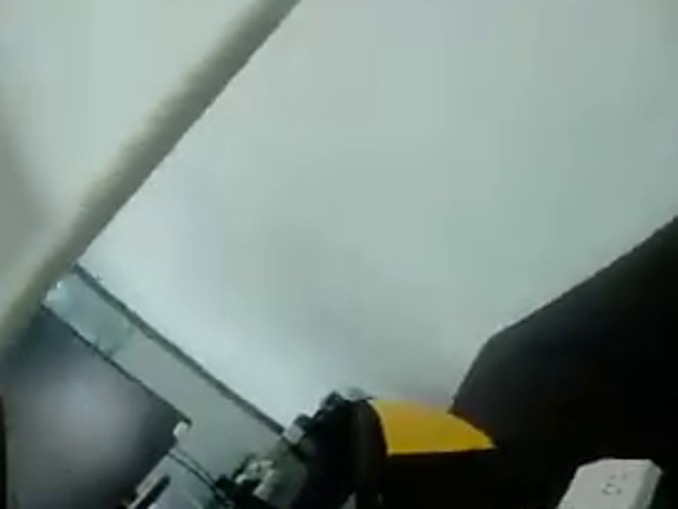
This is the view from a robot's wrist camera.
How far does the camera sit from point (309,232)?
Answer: 110 cm
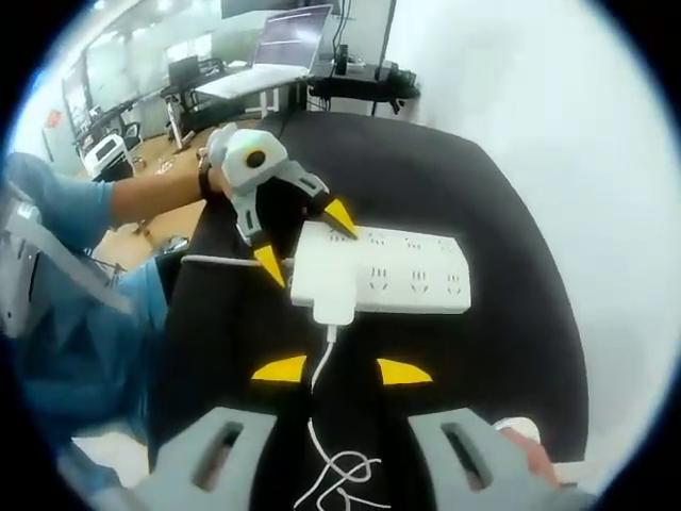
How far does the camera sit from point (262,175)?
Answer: 23 cm
